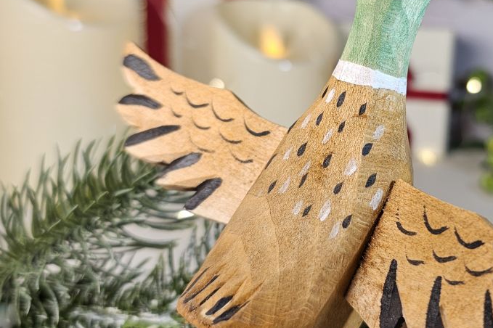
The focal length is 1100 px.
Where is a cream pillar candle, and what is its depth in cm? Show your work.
Pixel: (272, 54)
Opposite edges: (213, 15), (322, 85)
Apparent size = √((322 − 213)² + (85 − 15)²) = 130 px
Physical size ≈ 5.6 cm
Depth = focal length × physical size ÷ apparent size = 1100 × 5.6 ÷ 130 = 47.4 cm
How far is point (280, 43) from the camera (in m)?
0.50
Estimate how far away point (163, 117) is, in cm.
32.8
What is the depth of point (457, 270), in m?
0.28
